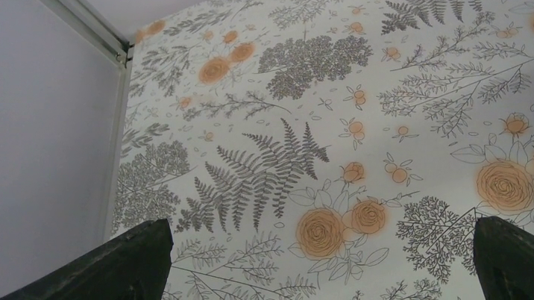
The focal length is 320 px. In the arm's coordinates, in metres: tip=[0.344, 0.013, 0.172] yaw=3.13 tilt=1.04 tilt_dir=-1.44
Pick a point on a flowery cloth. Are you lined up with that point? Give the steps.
Flowery cloth: at (379, 100)
Where the gripper would land if lowered straight down: (378, 292)
Error right in the image ≈ 0.020 m
Error up in the image ≈ 0.163 m
Image right, in the arm's axes = (cos(yaw), sin(yaw)) = (cos(3.13), sin(3.13)) = (-1.000, 0.012)
Image up, in the arm's axes = (-sin(yaw), cos(yaw)) = (-0.012, -1.000)
Move = error right × image right + error up × image up = 0.020 × (-1.000, 0.012) + 0.163 × (-0.012, -1.000) = (-0.022, -0.163) m
Target = tip + move = (0.344, 0.013) + (-0.022, -0.163) = (0.322, -0.150) m
Length of the move = √((-0.022)² + (-0.163)²) = 0.164 m
Lined up (within 0.02 m)? 0.164 ≥ 0.02, so no
